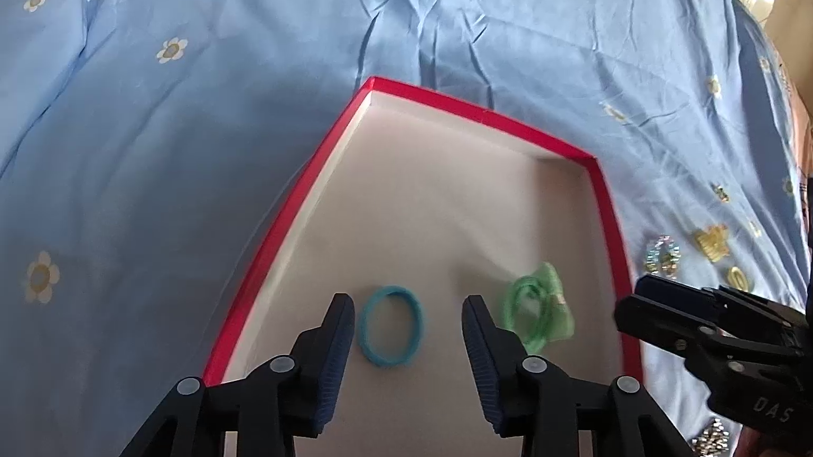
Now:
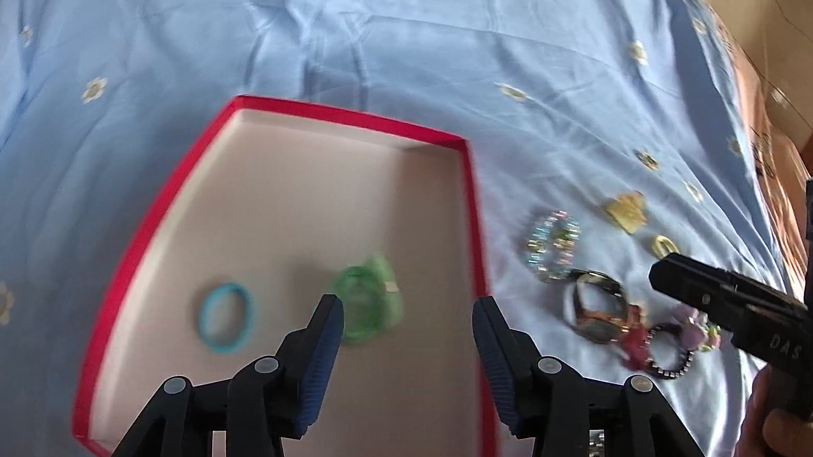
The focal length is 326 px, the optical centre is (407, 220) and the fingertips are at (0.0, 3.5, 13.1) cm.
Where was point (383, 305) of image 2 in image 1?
[552, 317]
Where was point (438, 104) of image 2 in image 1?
[559, 116]
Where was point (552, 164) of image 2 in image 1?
[657, 190]
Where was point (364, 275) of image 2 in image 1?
[536, 286]
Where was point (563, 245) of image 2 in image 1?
[669, 269]
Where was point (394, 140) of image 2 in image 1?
[531, 148]
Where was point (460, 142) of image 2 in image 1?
[590, 159]
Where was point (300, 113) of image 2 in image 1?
[439, 105]
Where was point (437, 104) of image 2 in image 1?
[558, 116]
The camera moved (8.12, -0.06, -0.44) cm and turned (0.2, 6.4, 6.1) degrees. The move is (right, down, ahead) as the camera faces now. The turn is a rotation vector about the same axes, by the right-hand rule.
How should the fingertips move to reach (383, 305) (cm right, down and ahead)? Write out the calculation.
Same point in image 1: (552, 317)
Lens distortion: too large to triangulate
Depth ≈ 17.6 cm
Right of the camera = (x - centre x) * depth / focal length = (383 - 407) * 17.6 / 326 = -1.3 cm
Down from the camera = (y - centre y) * depth / focal length = (305 - 220) * 17.6 / 326 = 4.6 cm
Offset = (right, down, depth) - fingertips = (-1.3, 4.6, 17.6) - (0.0, 3.5, 13.1) = (-1.3, 1.1, 4.5) cm
Is that point where the fingertips would close? no
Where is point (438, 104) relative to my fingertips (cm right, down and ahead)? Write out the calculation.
Same point in image 1: (559, 116)
Lens distortion: too large to triangulate
Depth ≈ 31.9 cm
Right of the camera ≈ 3.2 cm
Down from the camera ≈ -11.9 cm
Offset = (right, down, depth) - fingertips = (3.2, -11.9, 31.9) - (0.0, 3.5, 13.1) = (3.2, -15.4, 18.8) cm
Is that point where the fingertips would close? no
